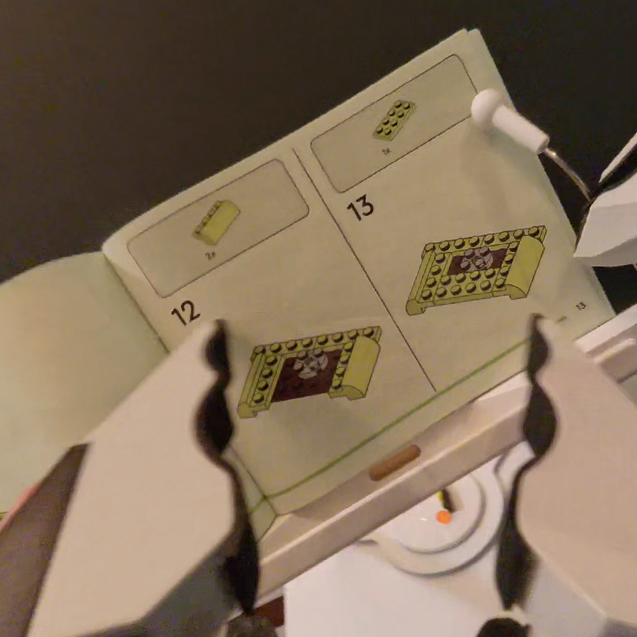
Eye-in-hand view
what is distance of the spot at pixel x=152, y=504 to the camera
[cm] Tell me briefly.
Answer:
7.8 cm or so.
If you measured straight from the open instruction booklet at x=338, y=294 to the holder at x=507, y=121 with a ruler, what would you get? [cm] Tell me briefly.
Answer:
~7.6 cm
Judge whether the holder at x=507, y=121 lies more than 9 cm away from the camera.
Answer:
Yes
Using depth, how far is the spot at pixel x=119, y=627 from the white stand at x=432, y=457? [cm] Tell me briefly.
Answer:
About 10.6 cm.
